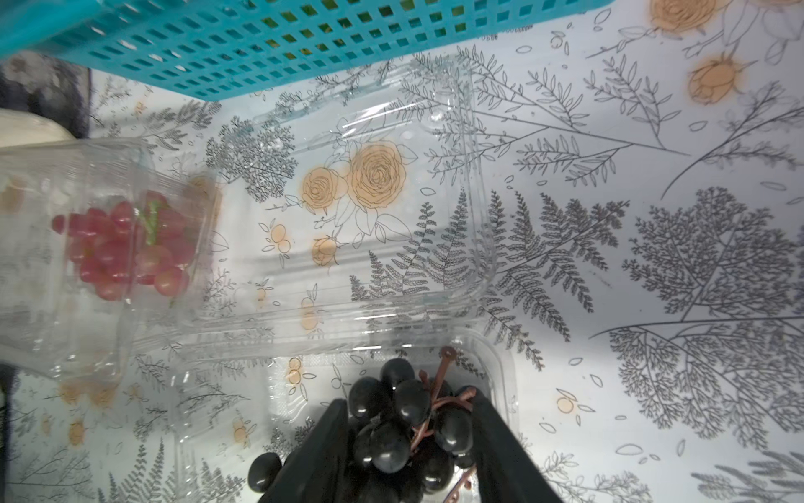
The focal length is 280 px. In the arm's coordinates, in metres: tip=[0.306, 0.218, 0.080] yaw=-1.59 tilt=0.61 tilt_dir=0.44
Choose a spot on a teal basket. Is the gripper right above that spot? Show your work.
Teal basket: pixel (210, 49)
Going straight down, the gripper lands at: (434, 371)
Offset right in the picture ≈ -0.125 m
Offset up in the picture ≈ 0.163 m
Picture right, in the arm's axes = (cos(yaw), sin(yaw)) = (cos(-1.59), sin(-1.59)) = (-0.019, -1.000)
Picture up, in the arm's axes = (-sin(yaw), cos(yaw)) = (1.000, -0.019)
Move = offset right × picture right + offset up × picture up = -0.125 × (-0.019, -1.000) + 0.163 × (1.000, -0.019) = (0.165, 0.122) m
New position = tip + move = (0.306, 0.218) + (0.165, 0.122) = (0.471, 0.340) m
Length of the move = √(0.165² + 0.122²) = 0.205 m
Lined up (within 0.02 m)? 0.205 ≥ 0.02, so no
